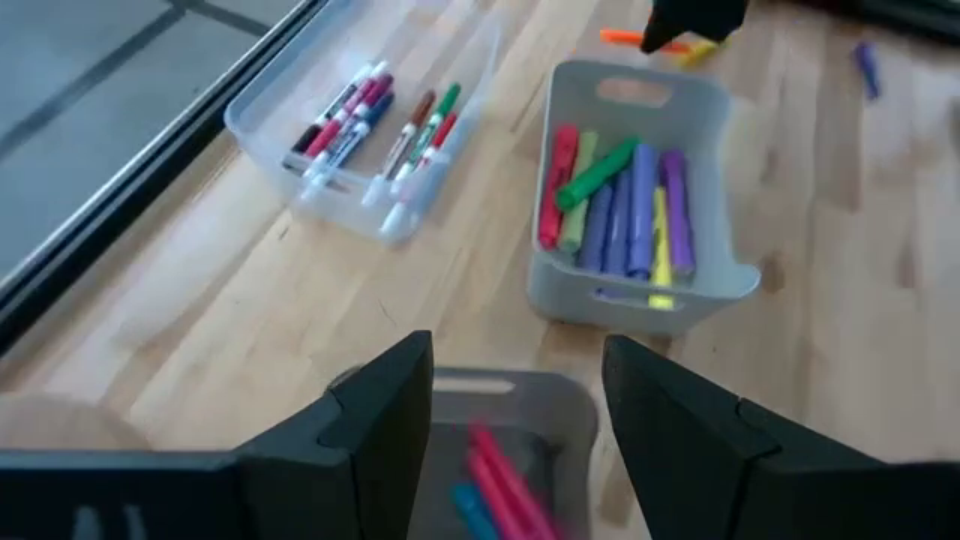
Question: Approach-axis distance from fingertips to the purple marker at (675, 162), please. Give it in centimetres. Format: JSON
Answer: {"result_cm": 32.5}

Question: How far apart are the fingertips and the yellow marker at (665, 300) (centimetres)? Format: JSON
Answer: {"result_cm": 22.1}

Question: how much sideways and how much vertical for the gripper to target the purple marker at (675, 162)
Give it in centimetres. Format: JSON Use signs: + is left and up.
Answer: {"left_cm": -15.3, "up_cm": 0.5}

